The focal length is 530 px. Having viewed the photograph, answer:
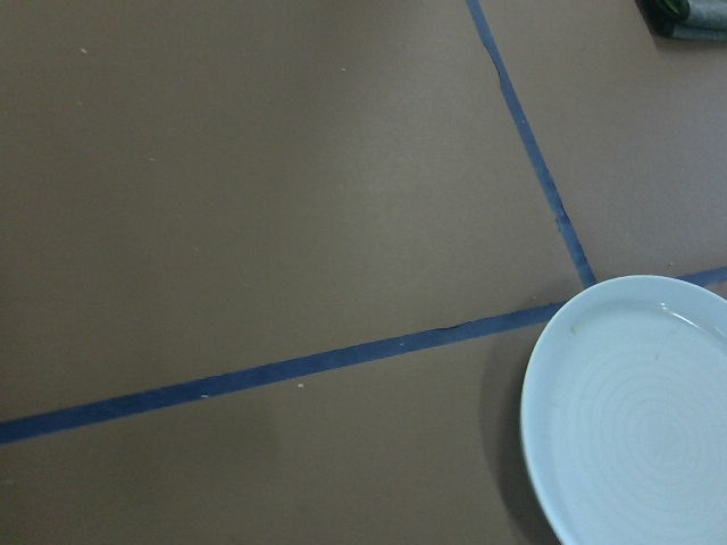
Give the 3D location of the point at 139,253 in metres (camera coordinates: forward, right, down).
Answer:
(0.281, -0.120, -0.012)

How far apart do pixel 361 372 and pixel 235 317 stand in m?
0.073

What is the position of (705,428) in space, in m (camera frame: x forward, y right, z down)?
(0.303, 0.197, 0.088)

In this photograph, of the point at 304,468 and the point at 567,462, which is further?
the point at 567,462

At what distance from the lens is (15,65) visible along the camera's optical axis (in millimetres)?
305

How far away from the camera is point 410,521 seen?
25.7 centimetres

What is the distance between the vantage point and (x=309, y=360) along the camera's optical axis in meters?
0.275

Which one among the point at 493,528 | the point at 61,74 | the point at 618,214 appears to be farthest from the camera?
the point at 618,214

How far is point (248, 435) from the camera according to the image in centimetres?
25.8

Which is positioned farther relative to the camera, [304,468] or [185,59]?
[185,59]

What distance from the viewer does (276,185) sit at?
0.310 meters

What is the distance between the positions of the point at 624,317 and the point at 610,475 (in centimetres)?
9.1

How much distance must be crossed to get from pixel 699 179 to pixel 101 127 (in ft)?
1.296

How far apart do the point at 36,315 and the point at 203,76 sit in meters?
0.168

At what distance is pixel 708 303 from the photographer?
31.5 centimetres

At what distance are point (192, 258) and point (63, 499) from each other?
0.419 feet

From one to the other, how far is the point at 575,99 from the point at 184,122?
26.8cm

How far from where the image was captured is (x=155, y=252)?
0.283 m

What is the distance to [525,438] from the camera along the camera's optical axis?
0.896 ft

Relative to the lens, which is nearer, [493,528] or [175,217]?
[493,528]

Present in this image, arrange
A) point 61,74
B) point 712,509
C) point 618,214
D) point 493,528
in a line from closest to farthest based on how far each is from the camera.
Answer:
point 493,528, point 712,509, point 61,74, point 618,214

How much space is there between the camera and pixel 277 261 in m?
0.294

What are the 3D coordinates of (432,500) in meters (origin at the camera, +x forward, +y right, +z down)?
(0.263, 0.034, 0.112)
